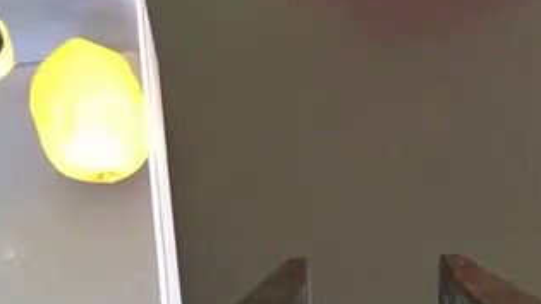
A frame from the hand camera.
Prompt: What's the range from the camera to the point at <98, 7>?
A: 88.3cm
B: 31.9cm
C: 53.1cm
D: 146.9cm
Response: B

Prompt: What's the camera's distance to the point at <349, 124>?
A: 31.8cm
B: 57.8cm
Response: A

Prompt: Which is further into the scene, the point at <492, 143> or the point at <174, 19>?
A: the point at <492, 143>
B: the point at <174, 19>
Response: B

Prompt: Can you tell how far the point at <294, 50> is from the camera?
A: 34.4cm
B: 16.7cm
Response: A

